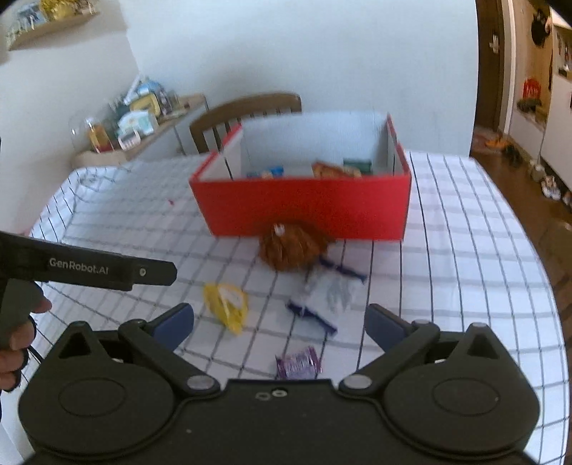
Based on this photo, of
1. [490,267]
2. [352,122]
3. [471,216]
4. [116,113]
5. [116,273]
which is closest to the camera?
[116,273]

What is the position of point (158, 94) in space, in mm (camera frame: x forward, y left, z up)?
(1024, 585, 710)

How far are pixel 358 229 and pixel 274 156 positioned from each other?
10.31 inches

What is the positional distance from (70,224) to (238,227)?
0.58 m

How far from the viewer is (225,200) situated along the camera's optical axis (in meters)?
0.35

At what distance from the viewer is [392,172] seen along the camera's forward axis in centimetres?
38.6

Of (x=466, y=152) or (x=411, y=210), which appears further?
(x=466, y=152)

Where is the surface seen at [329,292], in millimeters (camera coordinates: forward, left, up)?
(287, -53, -53)

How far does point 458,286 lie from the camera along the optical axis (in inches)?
10.70

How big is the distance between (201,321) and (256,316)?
0.232 ft

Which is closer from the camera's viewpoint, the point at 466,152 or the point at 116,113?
the point at 116,113

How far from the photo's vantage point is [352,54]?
874 millimetres

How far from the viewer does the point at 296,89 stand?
3.451 feet

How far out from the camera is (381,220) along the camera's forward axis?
1.031 ft

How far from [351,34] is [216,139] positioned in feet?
2.38

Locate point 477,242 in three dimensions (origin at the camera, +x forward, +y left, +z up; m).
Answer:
(0.309, -0.284, 0.001)

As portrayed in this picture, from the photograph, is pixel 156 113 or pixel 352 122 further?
pixel 156 113

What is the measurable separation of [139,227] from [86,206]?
0.34 metres

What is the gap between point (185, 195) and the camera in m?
0.53

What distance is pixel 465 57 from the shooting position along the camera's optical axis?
711mm

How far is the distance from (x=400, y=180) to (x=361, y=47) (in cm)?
95.6

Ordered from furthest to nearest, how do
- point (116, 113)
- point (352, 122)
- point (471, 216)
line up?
point (116, 113)
point (352, 122)
point (471, 216)

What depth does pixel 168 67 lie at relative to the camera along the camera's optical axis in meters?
1.04
